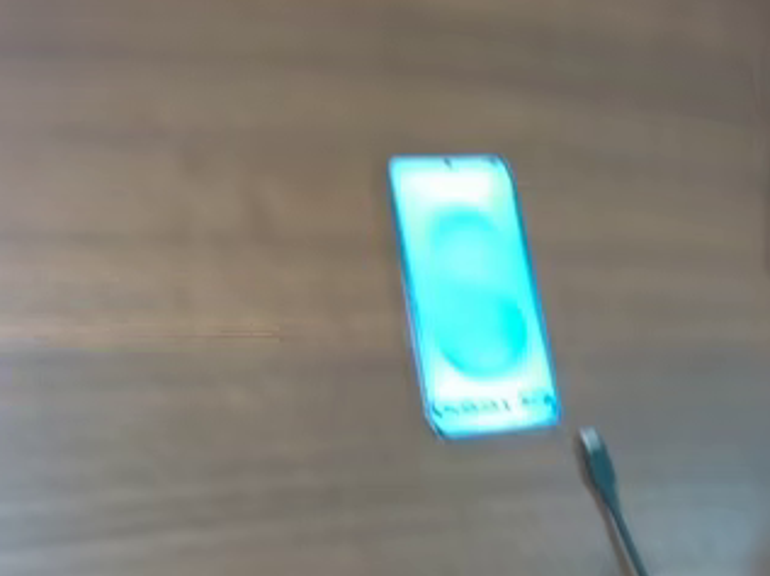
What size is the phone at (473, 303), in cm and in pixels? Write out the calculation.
True size ~ 15.0 cm
Edge pixels: (449, 155), (494, 431)
Size in the image = sqrt((494 - 449)**2 + (431 - 155)**2) = 280 px
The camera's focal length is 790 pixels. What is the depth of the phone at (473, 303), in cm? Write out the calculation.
Distance = focal length * true size / size in the image = 790 * 15.0 / 280 = 42.3 cm
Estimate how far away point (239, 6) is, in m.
0.412
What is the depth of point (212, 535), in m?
0.347
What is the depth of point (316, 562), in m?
0.358
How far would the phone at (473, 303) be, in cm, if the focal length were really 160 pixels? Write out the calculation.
Distance = focal length * true size / size in the image = 160 * 15.0 / 280 = 8.6 cm
